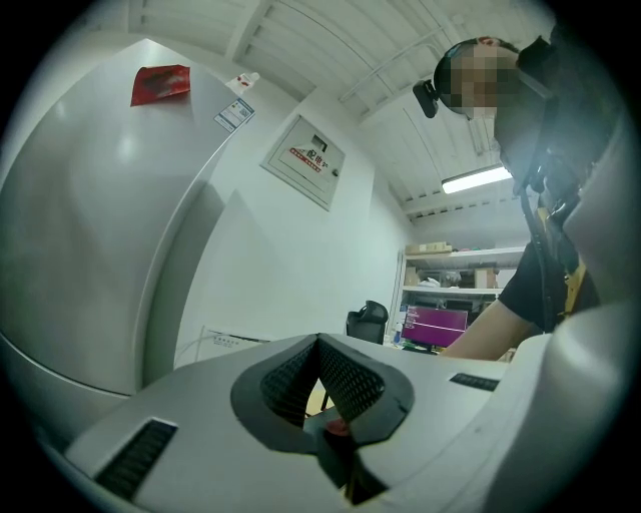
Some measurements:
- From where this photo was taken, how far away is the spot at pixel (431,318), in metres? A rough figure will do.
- Approximately 1.24 m.
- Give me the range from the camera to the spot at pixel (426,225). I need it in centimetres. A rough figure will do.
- Approximately 240 cm.
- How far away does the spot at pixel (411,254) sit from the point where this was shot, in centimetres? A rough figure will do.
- Approximately 184 cm.
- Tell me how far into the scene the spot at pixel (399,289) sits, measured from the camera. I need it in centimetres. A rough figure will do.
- Approximately 184 cm.
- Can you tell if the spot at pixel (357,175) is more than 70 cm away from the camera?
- Yes.
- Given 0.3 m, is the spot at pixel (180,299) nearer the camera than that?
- No.
